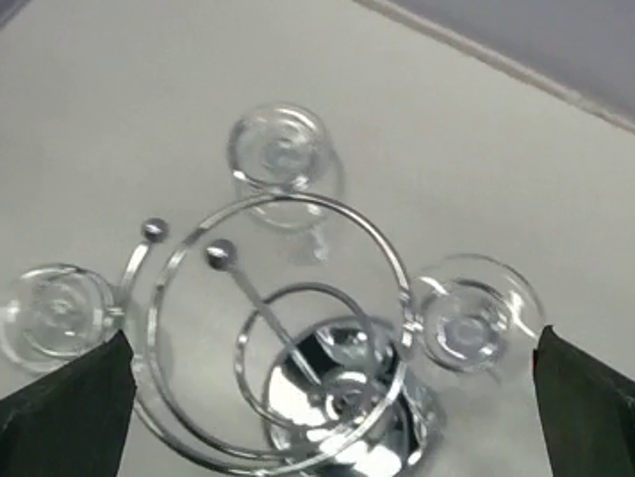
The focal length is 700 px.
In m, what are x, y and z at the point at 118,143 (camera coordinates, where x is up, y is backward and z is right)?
(0.093, -0.709, -0.196)

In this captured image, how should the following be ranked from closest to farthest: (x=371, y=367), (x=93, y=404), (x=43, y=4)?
(x=93, y=404)
(x=371, y=367)
(x=43, y=4)

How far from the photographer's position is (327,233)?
24.74 inches

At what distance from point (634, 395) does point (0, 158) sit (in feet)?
2.40

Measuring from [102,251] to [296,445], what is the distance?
26.5 cm

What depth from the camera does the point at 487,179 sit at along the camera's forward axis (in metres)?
0.62

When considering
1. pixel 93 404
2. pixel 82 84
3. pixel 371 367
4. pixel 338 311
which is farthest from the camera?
pixel 82 84

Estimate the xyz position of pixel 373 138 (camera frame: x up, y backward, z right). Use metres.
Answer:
(0.093, -0.659, 0.053)

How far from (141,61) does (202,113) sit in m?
0.10

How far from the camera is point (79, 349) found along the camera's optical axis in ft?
1.14

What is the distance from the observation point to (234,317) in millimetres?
612

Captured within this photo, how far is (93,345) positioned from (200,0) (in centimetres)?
52.0

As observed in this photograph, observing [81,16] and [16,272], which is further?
[81,16]

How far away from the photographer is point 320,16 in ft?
2.40

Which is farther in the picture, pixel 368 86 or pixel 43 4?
pixel 43 4

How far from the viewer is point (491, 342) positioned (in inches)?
12.88

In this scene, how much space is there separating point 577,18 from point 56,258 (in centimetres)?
50.9

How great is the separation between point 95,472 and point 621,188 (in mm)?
565

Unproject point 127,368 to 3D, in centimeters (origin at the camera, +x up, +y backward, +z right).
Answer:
(-2.7, -14.8, -4.0)

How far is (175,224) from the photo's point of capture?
0.66m

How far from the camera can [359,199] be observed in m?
0.64

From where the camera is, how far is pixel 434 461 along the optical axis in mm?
532

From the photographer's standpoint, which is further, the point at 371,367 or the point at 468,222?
the point at 468,222
